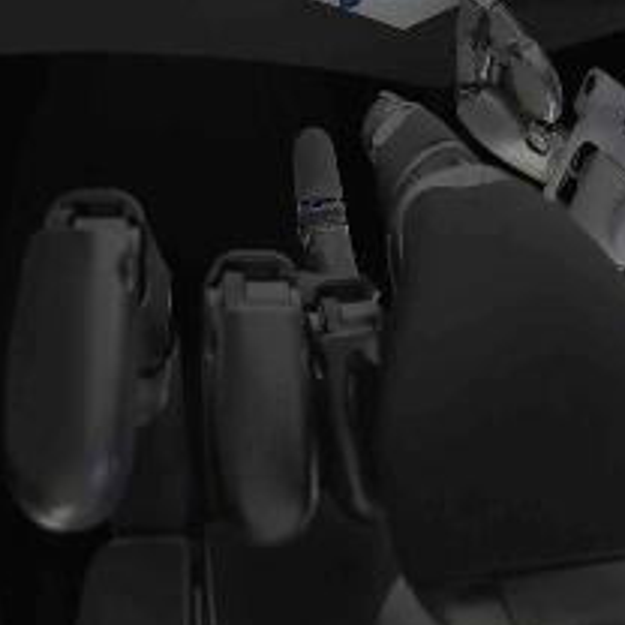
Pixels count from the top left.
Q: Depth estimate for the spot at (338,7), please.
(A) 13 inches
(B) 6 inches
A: A
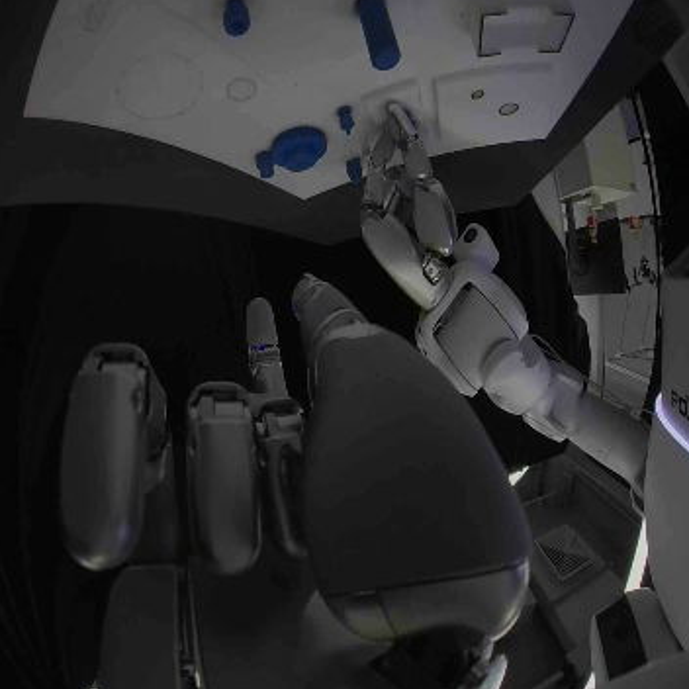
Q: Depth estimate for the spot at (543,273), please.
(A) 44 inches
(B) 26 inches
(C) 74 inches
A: A
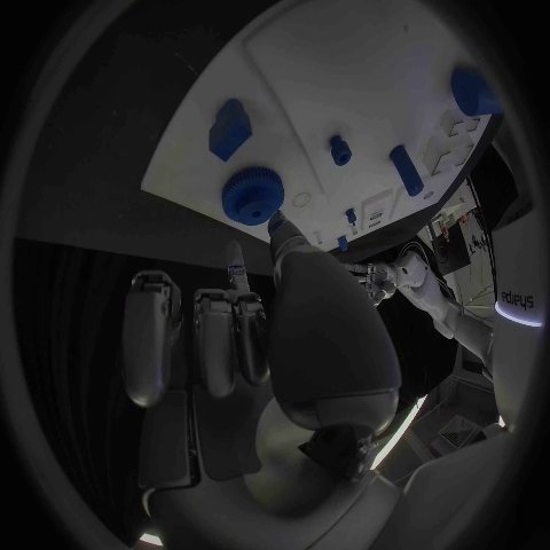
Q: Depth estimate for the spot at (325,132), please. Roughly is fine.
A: 3 inches
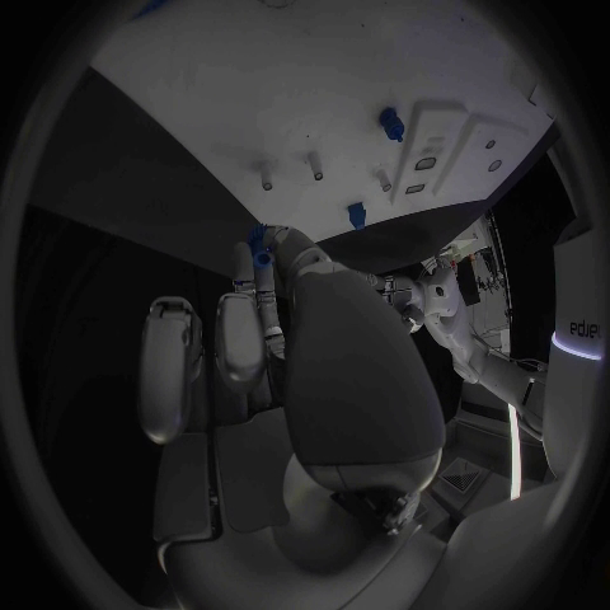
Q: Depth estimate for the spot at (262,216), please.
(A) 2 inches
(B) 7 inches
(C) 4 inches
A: B
